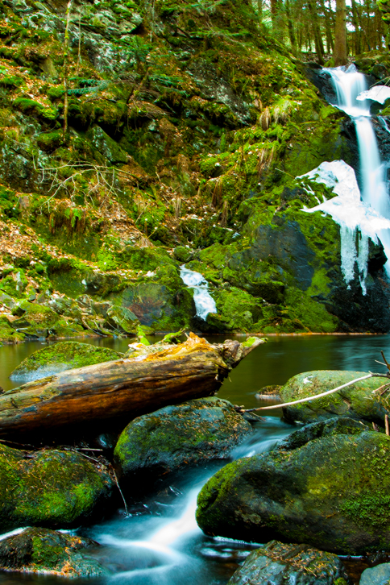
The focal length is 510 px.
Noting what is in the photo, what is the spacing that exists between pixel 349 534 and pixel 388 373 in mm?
1884

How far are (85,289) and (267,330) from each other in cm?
481

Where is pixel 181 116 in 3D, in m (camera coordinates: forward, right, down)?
(18.93, -0.45, -6.34)

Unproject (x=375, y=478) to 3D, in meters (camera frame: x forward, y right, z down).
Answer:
(3.28, 1.20, 1.24)

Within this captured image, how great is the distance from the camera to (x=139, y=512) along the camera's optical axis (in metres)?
4.15

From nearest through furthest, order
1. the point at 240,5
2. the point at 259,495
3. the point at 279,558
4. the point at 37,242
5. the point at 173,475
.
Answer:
the point at 279,558, the point at 259,495, the point at 173,475, the point at 37,242, the point at 240,5

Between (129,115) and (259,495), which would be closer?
(259,495)

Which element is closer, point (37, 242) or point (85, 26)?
point (37, 242)

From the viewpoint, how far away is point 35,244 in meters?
14.0

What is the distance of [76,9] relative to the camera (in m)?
18.4

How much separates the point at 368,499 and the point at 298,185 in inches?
499

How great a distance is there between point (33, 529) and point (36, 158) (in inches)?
541

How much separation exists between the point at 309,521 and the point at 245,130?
16.7m

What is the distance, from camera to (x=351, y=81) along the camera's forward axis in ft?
68.7

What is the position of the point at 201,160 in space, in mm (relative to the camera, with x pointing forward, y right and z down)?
(18305, 235, -4615)

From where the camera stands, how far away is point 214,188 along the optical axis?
1697 cm

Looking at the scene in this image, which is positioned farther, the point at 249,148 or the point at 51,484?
the point at 249,148

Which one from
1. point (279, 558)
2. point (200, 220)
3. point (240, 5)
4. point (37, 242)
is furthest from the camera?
point (240, 5)

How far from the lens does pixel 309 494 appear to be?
329cm

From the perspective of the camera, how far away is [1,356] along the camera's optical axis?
32.2 feet

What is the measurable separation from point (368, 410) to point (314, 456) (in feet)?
5.82

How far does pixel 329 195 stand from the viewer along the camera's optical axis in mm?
14913

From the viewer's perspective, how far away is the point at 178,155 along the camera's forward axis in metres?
18.3
